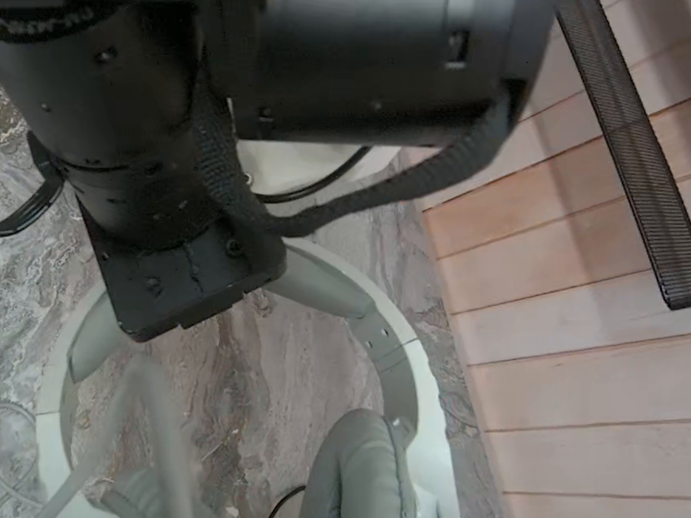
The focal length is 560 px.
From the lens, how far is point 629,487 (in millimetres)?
712

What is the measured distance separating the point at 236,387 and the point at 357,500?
1.008 ft

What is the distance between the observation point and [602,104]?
562mm

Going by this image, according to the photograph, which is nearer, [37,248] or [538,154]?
[37,248]

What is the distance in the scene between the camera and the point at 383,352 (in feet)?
0.948

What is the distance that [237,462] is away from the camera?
0.499 meters

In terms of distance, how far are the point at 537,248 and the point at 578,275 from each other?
51 millimetres

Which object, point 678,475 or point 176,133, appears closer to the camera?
point 176,133

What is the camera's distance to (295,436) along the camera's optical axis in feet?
1.817

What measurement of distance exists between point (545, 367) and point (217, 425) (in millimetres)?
426

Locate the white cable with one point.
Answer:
(166,443)

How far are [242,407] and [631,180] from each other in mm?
377

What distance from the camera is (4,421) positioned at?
1.191 feet

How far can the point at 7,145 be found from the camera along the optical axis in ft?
1.355

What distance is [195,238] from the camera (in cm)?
19.7

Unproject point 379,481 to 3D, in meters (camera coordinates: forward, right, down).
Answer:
(0.233, 0.010, 0.081)

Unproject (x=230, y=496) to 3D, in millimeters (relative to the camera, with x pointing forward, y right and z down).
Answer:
(486, -103, 195)

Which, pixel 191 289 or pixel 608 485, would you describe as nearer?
pixel 191 289
